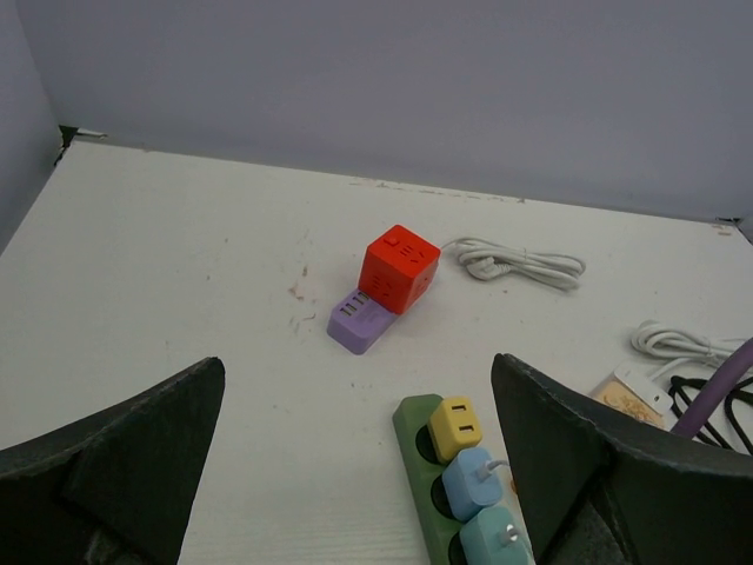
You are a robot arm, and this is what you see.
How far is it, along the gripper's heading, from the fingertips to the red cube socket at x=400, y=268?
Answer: 23.1 centimetres
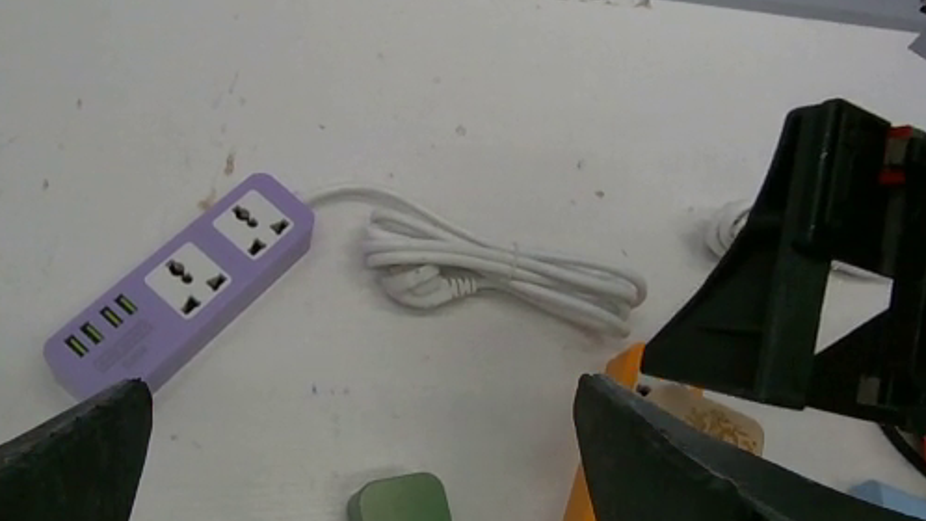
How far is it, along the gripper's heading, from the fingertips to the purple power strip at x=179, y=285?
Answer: 16.8 centimetres
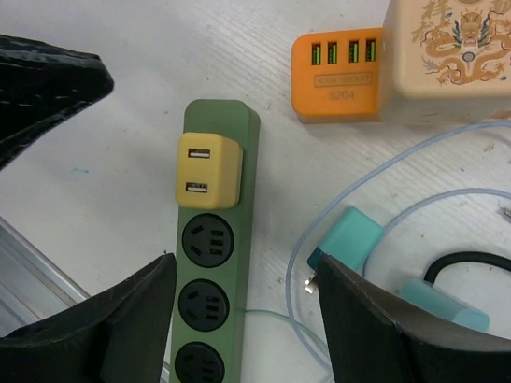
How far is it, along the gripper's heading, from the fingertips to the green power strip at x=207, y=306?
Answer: 3.2 centimetres
